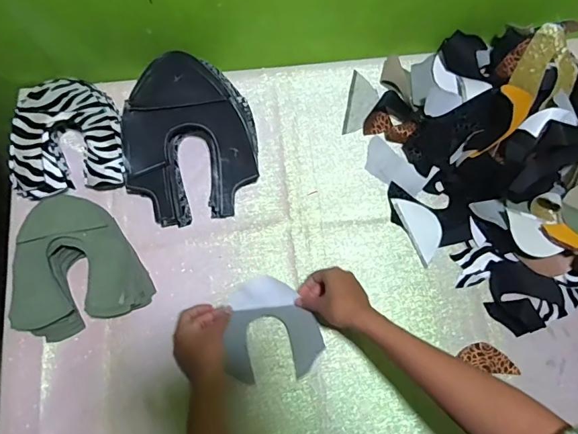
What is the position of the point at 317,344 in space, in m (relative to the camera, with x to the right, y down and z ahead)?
(0.040, 0.180, 0.627)

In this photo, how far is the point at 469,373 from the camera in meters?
0.432

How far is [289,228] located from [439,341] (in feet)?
0.890

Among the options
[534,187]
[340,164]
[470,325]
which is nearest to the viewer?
[534,187]

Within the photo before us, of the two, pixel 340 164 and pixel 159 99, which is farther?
pixel 340 164

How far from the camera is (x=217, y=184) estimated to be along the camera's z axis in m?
0.671

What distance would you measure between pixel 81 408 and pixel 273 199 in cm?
40.0

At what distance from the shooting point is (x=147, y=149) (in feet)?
2.137

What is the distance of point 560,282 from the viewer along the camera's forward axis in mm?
638

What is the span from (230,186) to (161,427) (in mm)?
351

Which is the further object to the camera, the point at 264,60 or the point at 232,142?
the point at 264,60

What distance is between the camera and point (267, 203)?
683mm

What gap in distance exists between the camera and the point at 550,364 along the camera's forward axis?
24.57 inches

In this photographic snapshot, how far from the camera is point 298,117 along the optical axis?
0.725 metres

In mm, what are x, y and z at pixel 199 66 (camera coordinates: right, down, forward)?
(-130, -216, 637)

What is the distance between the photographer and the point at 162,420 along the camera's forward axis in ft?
2.019

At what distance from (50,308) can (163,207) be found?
202mm

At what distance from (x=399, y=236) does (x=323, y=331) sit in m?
0.181

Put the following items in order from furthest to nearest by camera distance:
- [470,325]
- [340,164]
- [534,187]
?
[340,164], [470,325], [534,187]

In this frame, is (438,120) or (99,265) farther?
(438,120)

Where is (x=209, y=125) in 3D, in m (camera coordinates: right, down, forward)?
(-0.117, -0.134, 0.650)

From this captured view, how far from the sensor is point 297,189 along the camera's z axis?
692 mm

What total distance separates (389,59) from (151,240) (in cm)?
47.6
